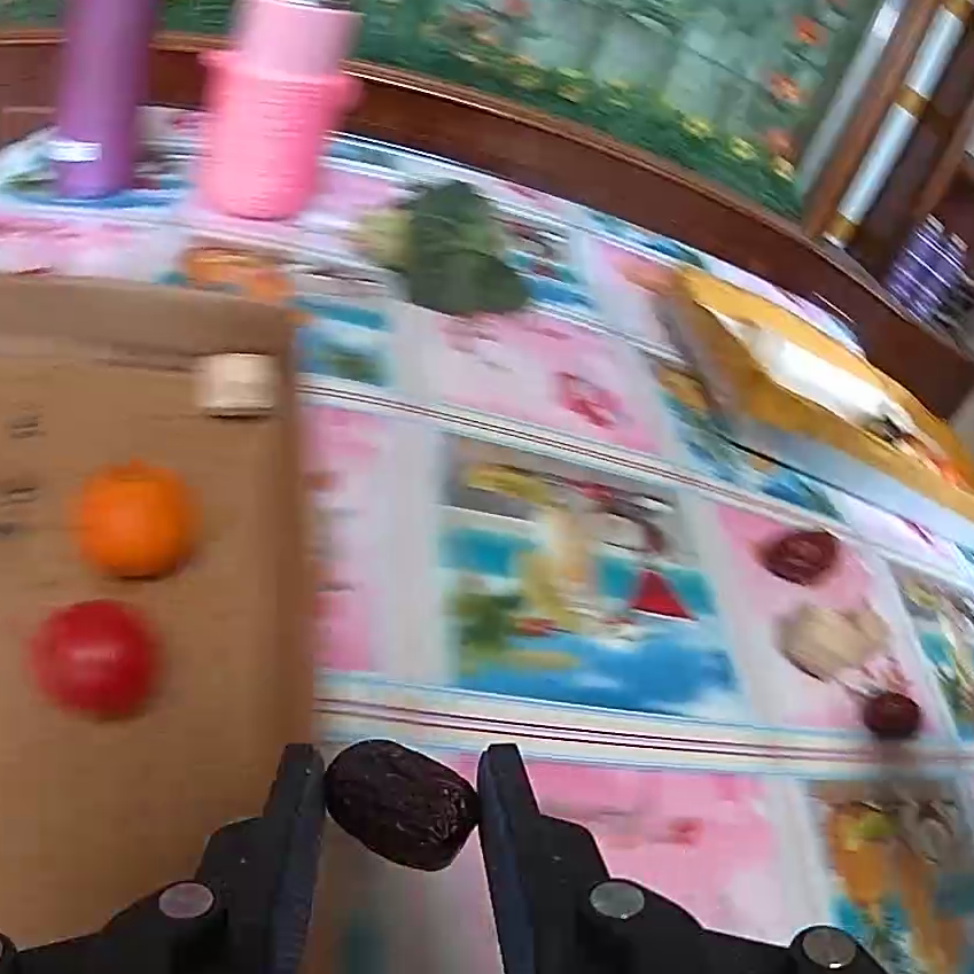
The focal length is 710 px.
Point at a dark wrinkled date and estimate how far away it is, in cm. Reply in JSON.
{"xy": [403, 820], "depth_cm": 11.3}
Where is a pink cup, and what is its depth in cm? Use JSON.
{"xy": [274, 107], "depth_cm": 33.9}
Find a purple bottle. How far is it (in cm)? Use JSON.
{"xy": [114, 38], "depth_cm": 30.2}
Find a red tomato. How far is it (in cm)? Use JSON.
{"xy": [93, 657], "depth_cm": 15.9}
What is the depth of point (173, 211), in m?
0.385
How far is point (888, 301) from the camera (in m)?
1.178
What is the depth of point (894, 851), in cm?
22.2
